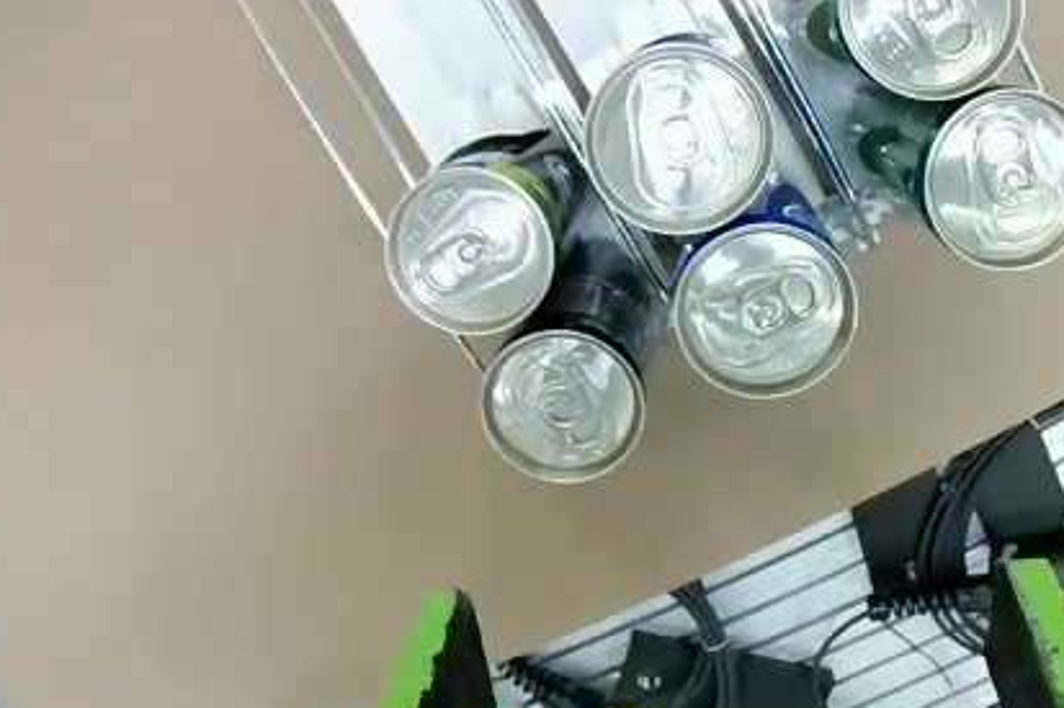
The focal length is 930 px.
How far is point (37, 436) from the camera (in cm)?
44.0
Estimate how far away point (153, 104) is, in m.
0.38
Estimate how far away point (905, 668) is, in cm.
64.3
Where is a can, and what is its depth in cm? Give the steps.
Location: (681, 135)
Opposite edges: (611, 207), (748, 70)
Size in the image = sqrt((748 - 611)^2 + (207 - 70)^2) = 194 px
True size ≈ 5.2 cm
Distance from the camera = focal length * true size / size in the image = 930 * 5.2 / 194 = 24.9 cm
